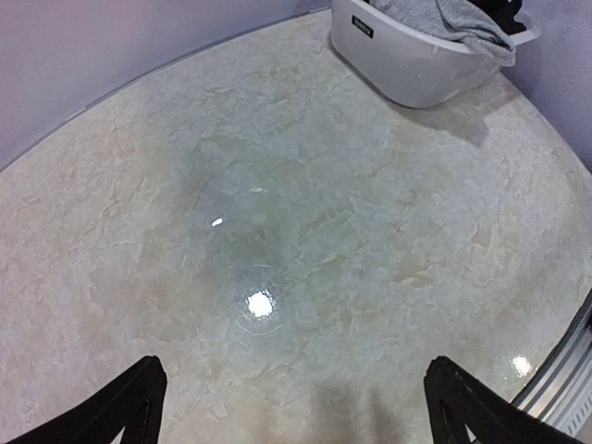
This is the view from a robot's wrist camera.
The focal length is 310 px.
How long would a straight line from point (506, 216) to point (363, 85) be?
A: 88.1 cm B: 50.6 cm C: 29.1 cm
C: 29.1 cm
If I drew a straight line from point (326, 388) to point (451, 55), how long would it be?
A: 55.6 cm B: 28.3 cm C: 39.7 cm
C: 39.7 cm
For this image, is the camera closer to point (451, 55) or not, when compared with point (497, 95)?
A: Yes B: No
A: Yes
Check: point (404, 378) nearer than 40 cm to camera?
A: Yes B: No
A: Yes
